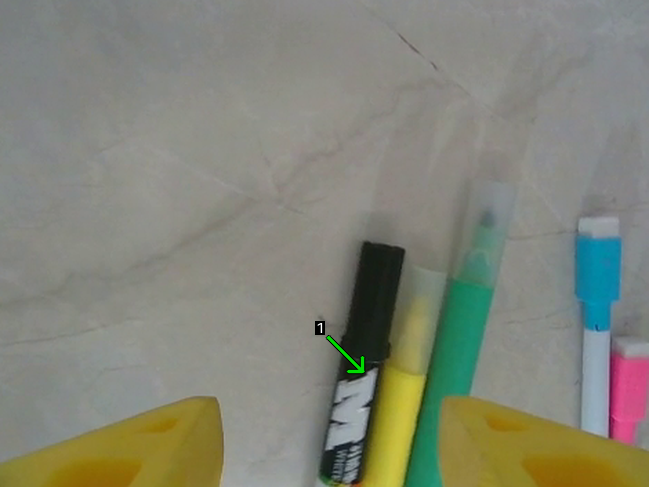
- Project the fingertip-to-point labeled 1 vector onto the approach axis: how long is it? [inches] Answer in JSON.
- {"estimate_in": 2.7}
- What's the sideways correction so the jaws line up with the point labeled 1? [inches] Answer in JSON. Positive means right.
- {"right_in": 0.4}
